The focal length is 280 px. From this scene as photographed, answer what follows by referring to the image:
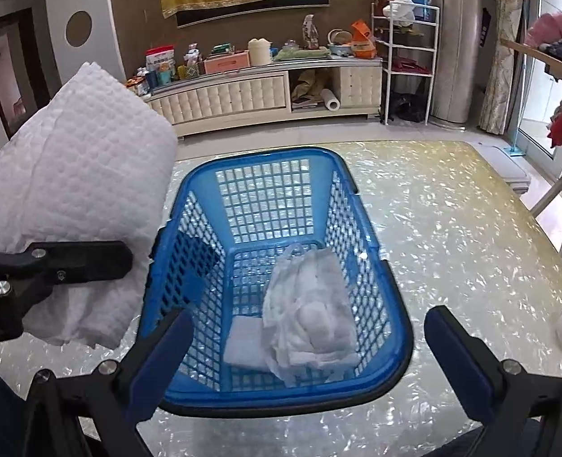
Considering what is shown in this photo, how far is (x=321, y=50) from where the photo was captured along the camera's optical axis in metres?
1.377

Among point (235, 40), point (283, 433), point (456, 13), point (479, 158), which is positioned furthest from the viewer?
point (235, 40)

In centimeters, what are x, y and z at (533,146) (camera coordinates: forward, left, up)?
(119.9, -167.2, 56.5)

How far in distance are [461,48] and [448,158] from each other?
139.5 cm

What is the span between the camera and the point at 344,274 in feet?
0.931

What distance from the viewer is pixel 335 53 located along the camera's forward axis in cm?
142.0

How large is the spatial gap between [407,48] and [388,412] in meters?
1.840

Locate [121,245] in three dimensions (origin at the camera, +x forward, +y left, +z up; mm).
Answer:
(109, 72, -8)

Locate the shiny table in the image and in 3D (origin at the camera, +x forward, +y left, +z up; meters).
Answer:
(466, 237), at (0.347, -0.277, -0.014)

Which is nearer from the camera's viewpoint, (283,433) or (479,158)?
(283,433)

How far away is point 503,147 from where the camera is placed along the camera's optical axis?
4.374ft

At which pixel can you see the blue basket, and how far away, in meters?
(394,295), 0.162 meters

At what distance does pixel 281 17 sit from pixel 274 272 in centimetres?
178.4

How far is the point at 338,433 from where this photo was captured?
205mm

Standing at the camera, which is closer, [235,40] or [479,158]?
[479,158]

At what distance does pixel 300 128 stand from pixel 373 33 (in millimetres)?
833

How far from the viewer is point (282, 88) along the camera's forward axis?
1.513 meters

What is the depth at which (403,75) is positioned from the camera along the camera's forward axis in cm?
153.3

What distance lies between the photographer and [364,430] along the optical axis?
0.201 m
